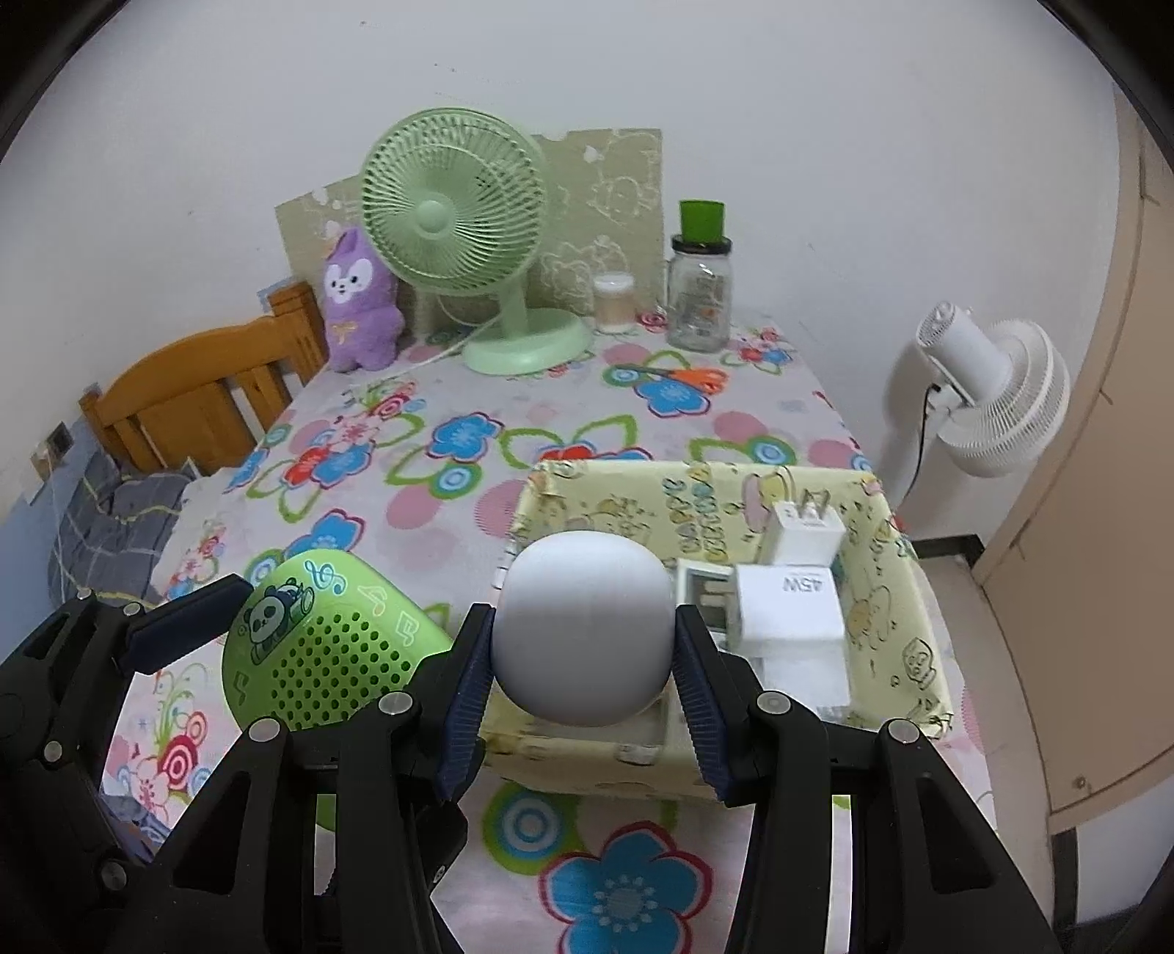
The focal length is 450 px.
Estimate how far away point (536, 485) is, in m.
0.230
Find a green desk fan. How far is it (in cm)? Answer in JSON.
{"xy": [456, 206], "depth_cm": 33.9}
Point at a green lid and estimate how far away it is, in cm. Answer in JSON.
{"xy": [702, 221], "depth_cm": 41.4}
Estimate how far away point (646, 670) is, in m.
0.101
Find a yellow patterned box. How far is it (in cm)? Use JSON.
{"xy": [705, 485], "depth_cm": 23.4}
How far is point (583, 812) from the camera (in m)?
0.196
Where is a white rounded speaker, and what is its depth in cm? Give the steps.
Position in the image: (584, 624)
Opposite edges: (494, 623), (674, 634)
Apparent span = √((674 − 494)² + (634 − 623)²) = 180 px
Real span ≈ 4.4 cm
Distance = focal length × real span / apparent span = 450 × 4.4 / 180 = 11.0 cm
